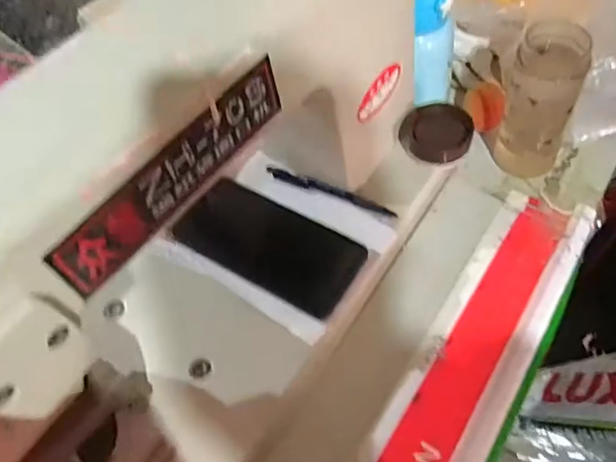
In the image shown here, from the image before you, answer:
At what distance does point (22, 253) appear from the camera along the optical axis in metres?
0.250

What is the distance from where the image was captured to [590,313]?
972 millimetres

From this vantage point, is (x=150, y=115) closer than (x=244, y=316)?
Yes

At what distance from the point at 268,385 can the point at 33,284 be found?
21.2 cm

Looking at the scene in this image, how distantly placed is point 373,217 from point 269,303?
0.123 metres

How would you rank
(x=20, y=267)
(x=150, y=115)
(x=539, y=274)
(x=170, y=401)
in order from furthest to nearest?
(x=539, y=274) → (x=170, y=401) → (x=150, y=115) → (x=20, y=267)

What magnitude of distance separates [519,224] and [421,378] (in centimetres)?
18.8

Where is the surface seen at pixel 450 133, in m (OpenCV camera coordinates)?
(0.139, -0.095, 0.512)

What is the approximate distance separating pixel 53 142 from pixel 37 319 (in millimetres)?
83

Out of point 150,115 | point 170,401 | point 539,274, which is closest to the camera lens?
point 150,115

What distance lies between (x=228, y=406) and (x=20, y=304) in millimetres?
205

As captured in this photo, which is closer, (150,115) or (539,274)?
(150,115)

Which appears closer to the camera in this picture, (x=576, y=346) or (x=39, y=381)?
(x=39, y=381)

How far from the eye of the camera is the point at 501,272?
19.88 inches

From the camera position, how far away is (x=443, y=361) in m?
0.466

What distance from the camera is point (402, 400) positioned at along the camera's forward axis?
0.457 meters

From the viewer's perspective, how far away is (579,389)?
36.62 inches

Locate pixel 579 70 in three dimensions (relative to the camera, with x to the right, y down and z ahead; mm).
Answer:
(244, -144, 460)

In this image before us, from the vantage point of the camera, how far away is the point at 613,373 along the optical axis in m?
0.890

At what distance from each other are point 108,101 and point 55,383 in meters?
0.143

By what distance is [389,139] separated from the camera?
20.38 inches

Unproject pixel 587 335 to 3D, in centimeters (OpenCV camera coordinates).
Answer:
(52.3, 19.5, 96.7)

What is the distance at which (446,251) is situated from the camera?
0.529 meters
